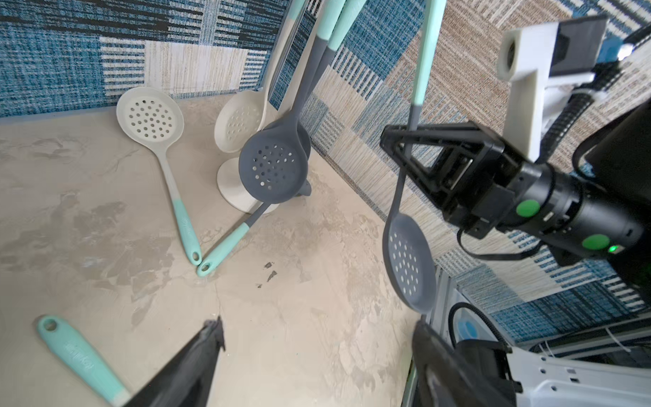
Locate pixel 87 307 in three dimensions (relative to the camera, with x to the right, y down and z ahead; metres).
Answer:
(-0.271, 0.110, 0.264)

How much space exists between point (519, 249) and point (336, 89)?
583mm

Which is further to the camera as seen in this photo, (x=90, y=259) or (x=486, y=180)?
(x=90, y=259)

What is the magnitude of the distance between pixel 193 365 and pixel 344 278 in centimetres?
44.2

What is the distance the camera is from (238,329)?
1.108 feet

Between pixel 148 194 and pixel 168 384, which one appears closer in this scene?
pixel 168 384

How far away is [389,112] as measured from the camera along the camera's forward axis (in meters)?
0.598

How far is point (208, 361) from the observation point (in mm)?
76

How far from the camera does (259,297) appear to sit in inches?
14.89

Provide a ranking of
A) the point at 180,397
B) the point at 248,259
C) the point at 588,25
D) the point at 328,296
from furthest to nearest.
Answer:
1. the point at 328,296
2. the point at 248,259
3. the point at 588,25
4. the point at 180,397

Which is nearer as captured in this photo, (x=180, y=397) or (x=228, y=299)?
(x=180, y=397)

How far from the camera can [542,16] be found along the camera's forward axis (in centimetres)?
40.5

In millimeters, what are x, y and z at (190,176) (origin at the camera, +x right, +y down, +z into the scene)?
(-249, -46, 427)

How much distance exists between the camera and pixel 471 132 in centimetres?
20.4

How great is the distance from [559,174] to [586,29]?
0.325ft

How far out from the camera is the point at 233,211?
1.439 feet

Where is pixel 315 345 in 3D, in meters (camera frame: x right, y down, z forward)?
(-0.017, 0.212, 0.387)

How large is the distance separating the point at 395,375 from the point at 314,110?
2.087 ft

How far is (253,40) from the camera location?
0.618 meters

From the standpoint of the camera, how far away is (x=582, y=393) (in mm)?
314

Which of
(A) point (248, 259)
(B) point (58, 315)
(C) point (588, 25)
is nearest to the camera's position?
(C) point (588, 25)

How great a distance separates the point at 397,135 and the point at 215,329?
0.664ft

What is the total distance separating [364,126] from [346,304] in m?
0.427
